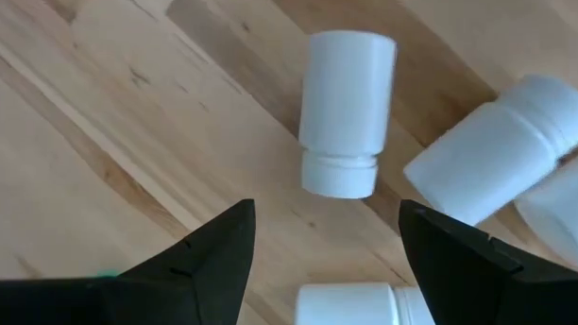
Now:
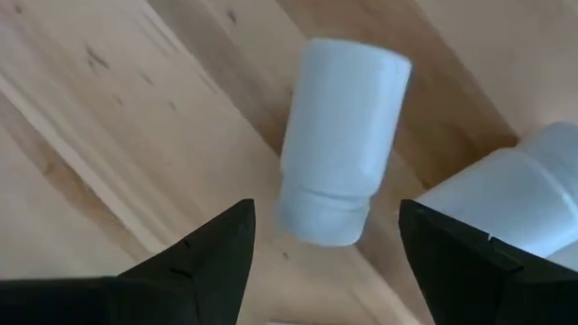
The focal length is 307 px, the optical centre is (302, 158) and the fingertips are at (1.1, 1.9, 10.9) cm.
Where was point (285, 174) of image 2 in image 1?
[304, 147]
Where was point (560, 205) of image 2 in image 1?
[535, 144]
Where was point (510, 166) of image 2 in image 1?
[491, 116]
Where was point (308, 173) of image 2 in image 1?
[323, 142]
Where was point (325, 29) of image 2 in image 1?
[323, 26]
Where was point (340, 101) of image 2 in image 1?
[342, 80]
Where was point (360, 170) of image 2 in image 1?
[365, 134]
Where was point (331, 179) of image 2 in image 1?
[342, 144]
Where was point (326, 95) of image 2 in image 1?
[330, 77]
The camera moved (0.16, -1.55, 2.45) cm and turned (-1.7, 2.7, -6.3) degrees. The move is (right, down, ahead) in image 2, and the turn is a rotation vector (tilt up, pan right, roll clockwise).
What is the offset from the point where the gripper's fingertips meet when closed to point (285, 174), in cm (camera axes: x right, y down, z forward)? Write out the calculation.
Match in image 1: (304, 147)
Lens distortion: small
With the camera's turn undone = (304, 147) rotated by (1.7, -2.7, 6.3) degrees = (291, 137)
Shift in y = 137 − 174 = -37 px
Pixels from centre = 137 − 158 = -21 px
Depth = (focal length × move down − pixels from centre × move ahead) / shift = (307 × (-1.55) − (-21) × 2.45) / (-37) = (-475.85 − (-51.45)) / (-37) = -424.4 / (-37) = 11.5 cm
Right of the camera = (x − centre x) × depth / focal length = (285 − 302) × 11.5 / 307 = -0.6 cm
Down from the camera = (y − centre y) × depth / focal length = (174 − 158) × 11.5 / 307 = 0.6 cm
Offset = (right, down, depth) − fingertips = (-0.6, 0.6, 11.5) − (1.1, 1.9, 10.9) = (-1.7, -1.3, 0.6) cm
Would closing now pinch that exact spot? maybe
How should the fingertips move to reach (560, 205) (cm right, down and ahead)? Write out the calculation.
Match in image 1: (535, 144)
Lens distortion: small
With the camera's turn undone = (535, 144) rotated by (1.7, -2.7, 6.3) degrees = (514, 160)
Shift in x = 514 − 560 = -46 px
Pixels from centre = 514 − 302 = 212 px
Depth = (focal length × move right − pixels from centre × move ahead) / shift = (307 × 0.16 − 212 × 2.45) / (-46) = (49.12 − 519.4) / (-46) = -470.28 / (-46) = 10.2 cm
Right of the camera = (x − centre x) × depth / focal length = (560 − 302) × 10.2 / 307 = 8.6 cm
Down from the camera = (y − centre y) × depth / focal length = (205 − 158) × 10.2 / 307 = 1.6 cm
Offset = (right, down, depth) − fingertips = (8.6, 1.6, 10.2) − (1.1, 1.9, 10.9) = (7.5, -0.3, -0.7) cm
Would closing now pinch that exact spot? no
